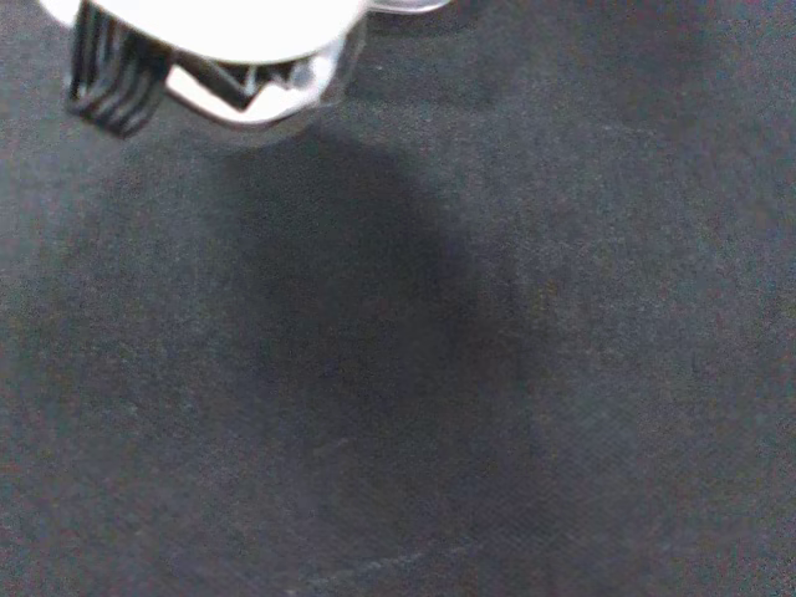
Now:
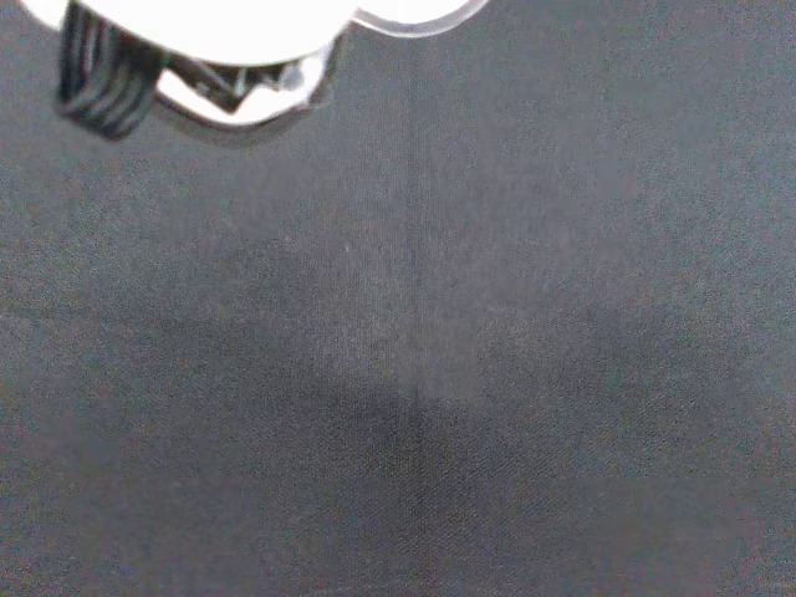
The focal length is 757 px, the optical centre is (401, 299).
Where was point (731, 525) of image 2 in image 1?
out of view
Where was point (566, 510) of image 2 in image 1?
[757, 410]
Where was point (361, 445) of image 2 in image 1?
[416, 333]
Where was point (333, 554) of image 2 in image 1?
[385, 498]
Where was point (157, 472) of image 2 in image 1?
[98, 390]
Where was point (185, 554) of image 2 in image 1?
[146, 512]
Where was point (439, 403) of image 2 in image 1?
[532, 265]
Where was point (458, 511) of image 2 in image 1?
[580, 422]
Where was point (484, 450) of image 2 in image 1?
[611, 329]
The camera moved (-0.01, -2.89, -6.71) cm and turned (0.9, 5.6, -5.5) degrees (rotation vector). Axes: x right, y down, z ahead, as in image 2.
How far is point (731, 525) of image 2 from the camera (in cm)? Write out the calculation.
In image 1: out of view, so can't triangulate
Depth ~ 19.6 cm
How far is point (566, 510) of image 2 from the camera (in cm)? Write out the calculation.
In image 1: (757, 410)
Lens distortion: small
Without the rotation = (757, 410) rotated by (-0.9, -5.6, 5.5) degrees = (659, 447)
Disparity in x = 659 - 566 = 93 px
Pixels from centre = 659 - 401 = 258 px
Depth = (focal length * move right - pixels from centre * move ahead) / disparity = (757 * (-0.01) - 258 * (-6.71)) / 93 = (-7.57 - (-1731.18)) / 93 = 1723.61 / 93 = 18.5 cm
